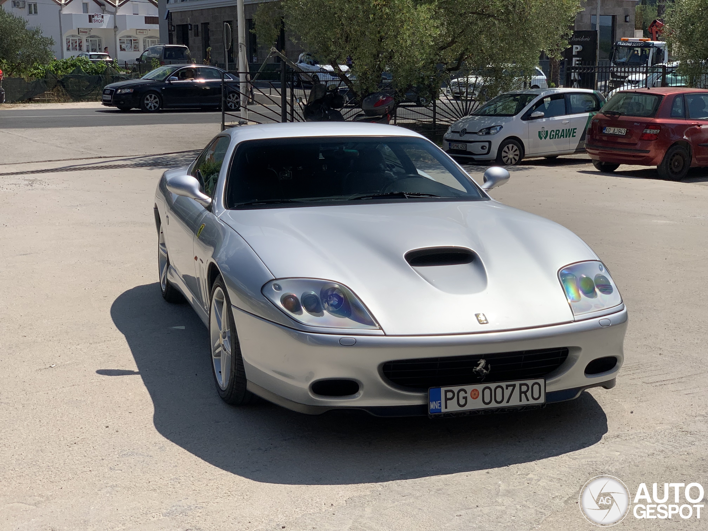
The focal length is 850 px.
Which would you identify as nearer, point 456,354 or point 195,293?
point 456,354

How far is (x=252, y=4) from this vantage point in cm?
6150

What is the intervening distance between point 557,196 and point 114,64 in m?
31.5

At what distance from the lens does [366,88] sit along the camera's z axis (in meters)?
17.9

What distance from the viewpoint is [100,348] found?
17.3 feet

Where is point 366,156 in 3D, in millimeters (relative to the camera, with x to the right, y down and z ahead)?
(77, -666, 5195)

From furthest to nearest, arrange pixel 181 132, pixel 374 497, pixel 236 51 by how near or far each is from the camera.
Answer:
pixel 236 51 → pixel 181 132 → pixel 374 497

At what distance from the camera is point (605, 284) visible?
159 inches

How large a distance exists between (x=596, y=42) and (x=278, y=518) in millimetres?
23900

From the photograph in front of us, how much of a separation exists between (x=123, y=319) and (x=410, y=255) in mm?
2751

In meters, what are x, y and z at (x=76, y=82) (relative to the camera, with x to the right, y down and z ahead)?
(-11.30, -7.47, 34.53)

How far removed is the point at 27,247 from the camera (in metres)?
8.29

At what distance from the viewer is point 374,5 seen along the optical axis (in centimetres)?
1662

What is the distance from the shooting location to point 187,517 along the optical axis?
10.3ft

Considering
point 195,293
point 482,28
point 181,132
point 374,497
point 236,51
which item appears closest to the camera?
point 374,497

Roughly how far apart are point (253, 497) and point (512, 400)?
1.19m

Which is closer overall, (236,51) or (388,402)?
(388,402)

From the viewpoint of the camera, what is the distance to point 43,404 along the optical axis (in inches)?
170

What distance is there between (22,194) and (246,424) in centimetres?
903

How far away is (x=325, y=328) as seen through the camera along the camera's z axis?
358 cm

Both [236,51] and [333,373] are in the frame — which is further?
[236,51]

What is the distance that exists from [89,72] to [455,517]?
36475mm

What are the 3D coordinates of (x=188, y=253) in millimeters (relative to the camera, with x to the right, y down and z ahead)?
(-1007, -75, 5160)
